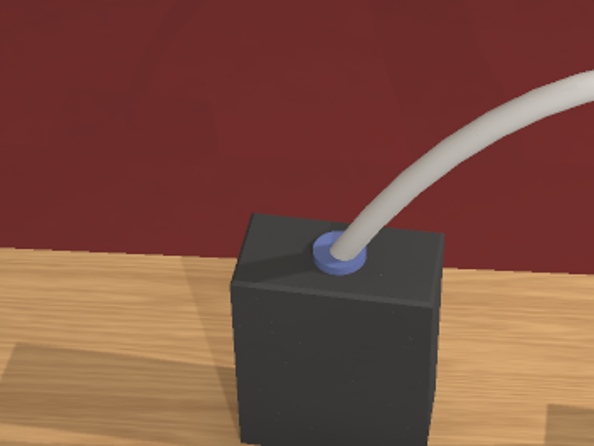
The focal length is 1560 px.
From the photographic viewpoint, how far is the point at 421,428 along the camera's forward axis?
0.858m

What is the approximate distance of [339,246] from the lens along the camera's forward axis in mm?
804

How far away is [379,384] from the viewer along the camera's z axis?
33.03 inches

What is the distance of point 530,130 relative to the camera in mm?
2515

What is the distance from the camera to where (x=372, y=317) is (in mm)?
804

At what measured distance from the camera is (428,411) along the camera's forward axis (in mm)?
859
